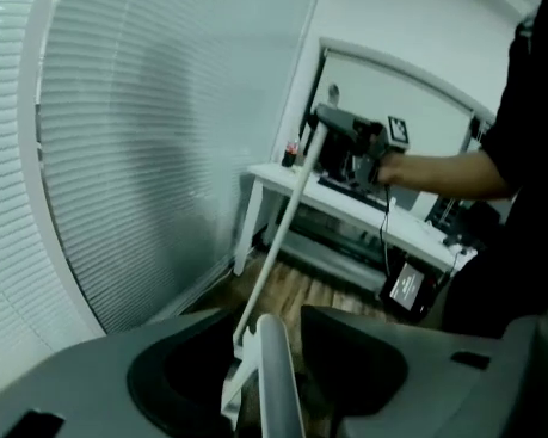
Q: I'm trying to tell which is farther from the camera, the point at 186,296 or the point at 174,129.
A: point at 186,296
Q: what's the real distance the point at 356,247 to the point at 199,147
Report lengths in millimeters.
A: 1758
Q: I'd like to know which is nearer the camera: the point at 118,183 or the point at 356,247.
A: point at 118,183
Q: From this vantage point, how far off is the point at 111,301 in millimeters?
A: 442
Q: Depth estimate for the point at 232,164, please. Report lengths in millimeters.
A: 822
